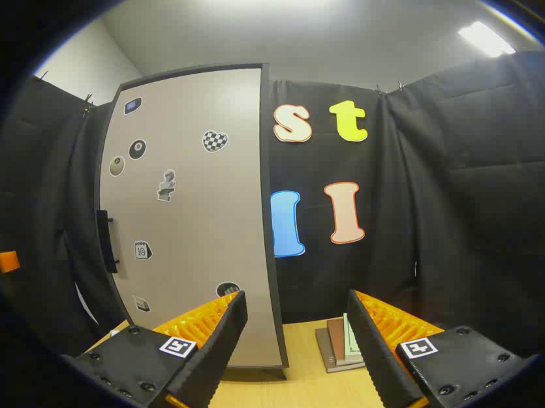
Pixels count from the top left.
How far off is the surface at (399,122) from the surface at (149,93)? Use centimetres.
The distance is about 105.0 cm.
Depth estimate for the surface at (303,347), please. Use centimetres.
Maybe 57.2 cm.
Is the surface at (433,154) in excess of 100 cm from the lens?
no
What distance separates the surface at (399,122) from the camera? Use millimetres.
I'd estimate 831 mm.
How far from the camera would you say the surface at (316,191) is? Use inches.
Around 35.5 in.
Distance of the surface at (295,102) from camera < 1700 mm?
yes
